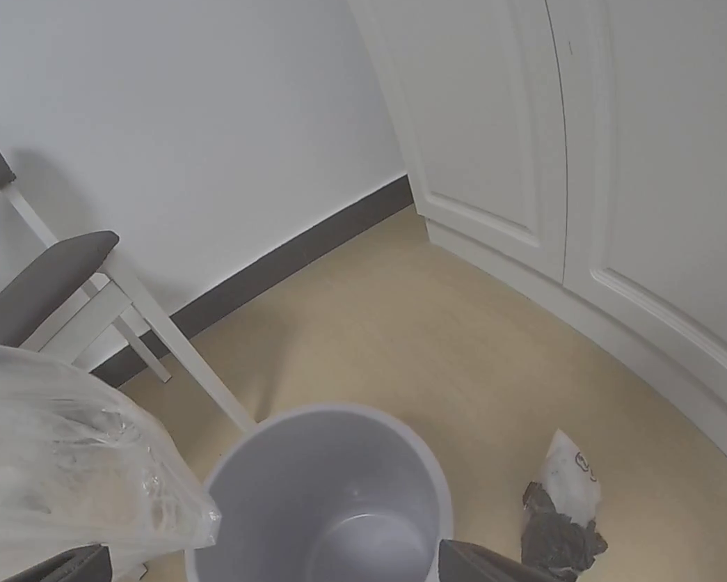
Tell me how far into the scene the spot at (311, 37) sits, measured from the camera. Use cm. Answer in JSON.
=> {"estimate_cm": 78.3}
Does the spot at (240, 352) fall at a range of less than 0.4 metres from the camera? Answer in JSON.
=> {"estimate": false}
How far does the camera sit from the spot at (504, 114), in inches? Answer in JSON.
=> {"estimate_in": 19.9}
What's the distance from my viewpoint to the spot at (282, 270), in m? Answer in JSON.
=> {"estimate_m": 0.990}
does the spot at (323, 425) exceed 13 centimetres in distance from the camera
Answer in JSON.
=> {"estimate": true}
